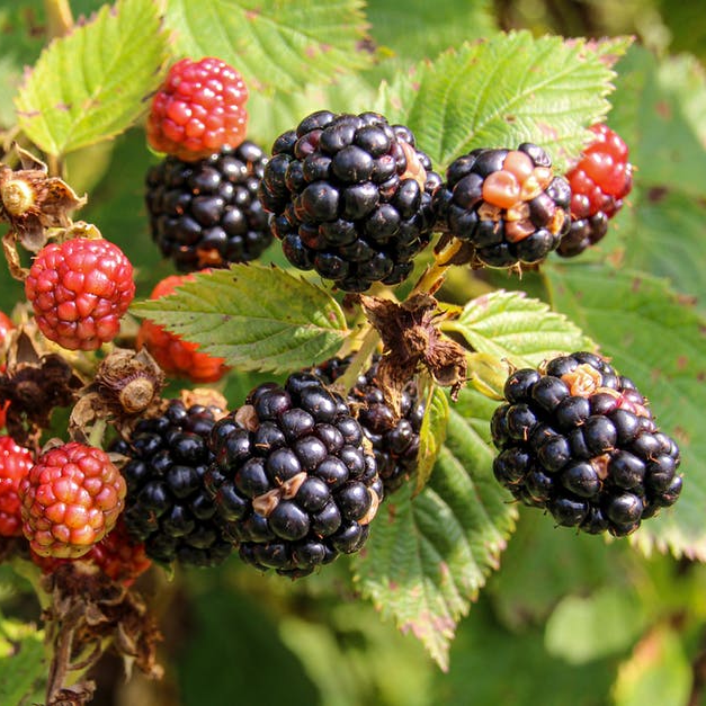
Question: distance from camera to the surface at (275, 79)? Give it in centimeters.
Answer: I'd estimate 22.7cm.

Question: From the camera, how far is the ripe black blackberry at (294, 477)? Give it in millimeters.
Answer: Estimated at 172mm.

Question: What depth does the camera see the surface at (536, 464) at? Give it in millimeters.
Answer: 177mm, roughly.

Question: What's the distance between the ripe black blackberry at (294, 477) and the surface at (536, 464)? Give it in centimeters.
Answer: It comes to 2.9cm.

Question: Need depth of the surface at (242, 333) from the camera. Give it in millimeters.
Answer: It's roughly 189mm from the lens.

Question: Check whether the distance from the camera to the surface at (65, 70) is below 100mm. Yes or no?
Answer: no

